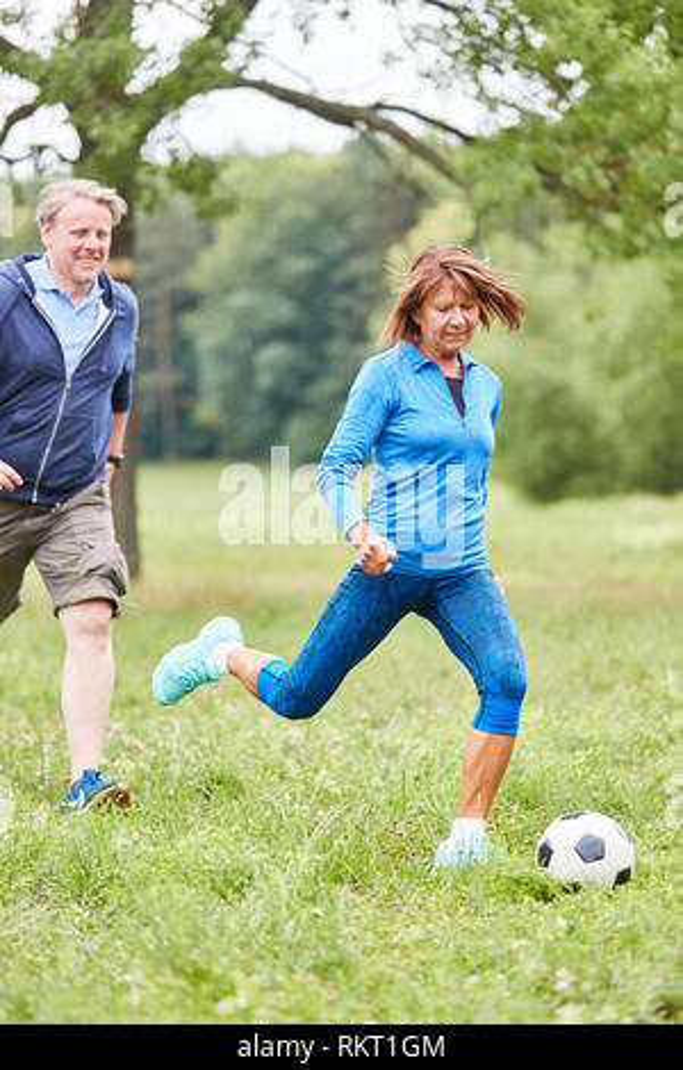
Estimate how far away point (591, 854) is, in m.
8.74
